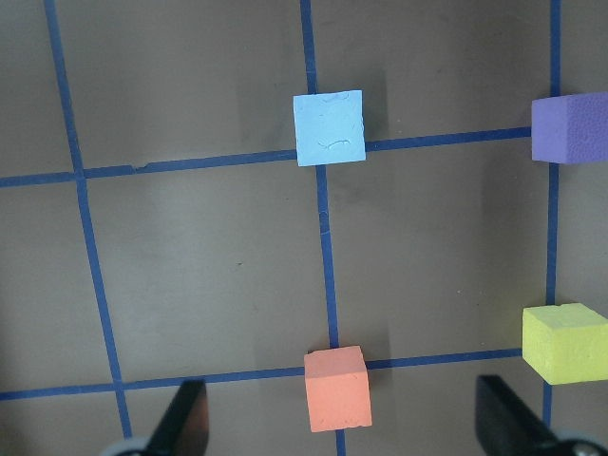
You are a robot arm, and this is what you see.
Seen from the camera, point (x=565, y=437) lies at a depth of 514 mm.
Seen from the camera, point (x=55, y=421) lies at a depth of 507 mm.
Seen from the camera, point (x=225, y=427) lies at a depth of 509 mm.
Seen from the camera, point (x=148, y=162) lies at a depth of 448 mm.
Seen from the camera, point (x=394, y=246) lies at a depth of 467 mm.
